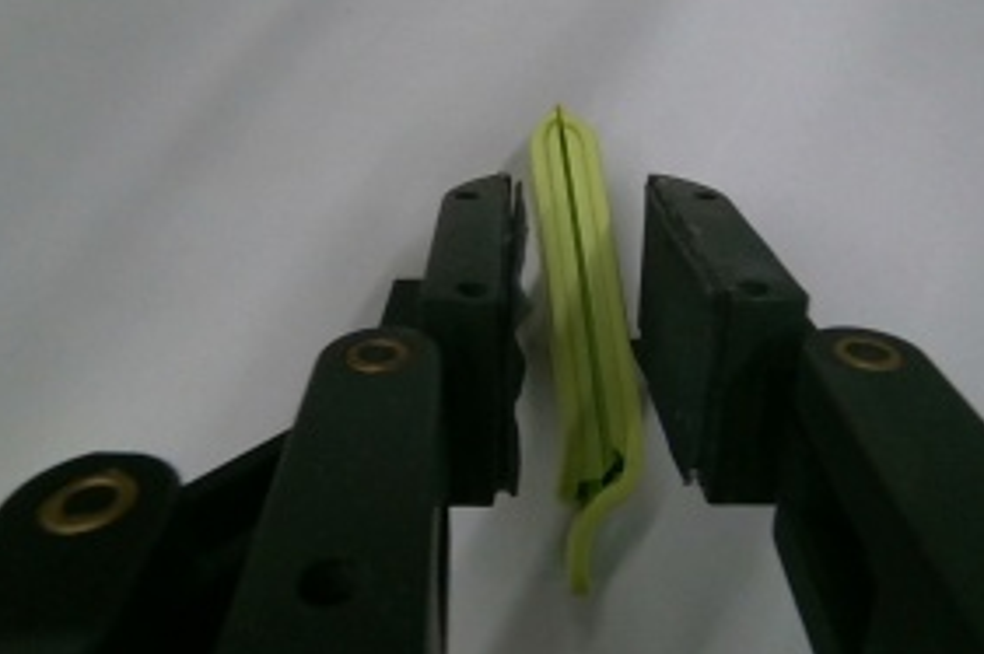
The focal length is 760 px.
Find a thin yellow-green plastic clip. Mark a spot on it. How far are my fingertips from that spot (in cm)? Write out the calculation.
Where the fingertips would meet: pixel (597, 255), depth: about 11.2 cm
Thin yellow-green plastic clip: pixel (597, 393), depth: about 9.5 cm
Forward = object depth - fingertip depth = 9.5 - 11.2 = -1.7 cm
Right of the fingertips: about -0.1 cm
Down from the fingertips: about 1.7 cm
Distance = sqrt(forward^2 + right^2 + down^2) = sqrt((-1.7)^2 + (-0.1)^2 + 1.7^2) = 2.4 cm
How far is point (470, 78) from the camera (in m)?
0.131
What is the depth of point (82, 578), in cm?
5.1
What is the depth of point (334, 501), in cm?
5.4
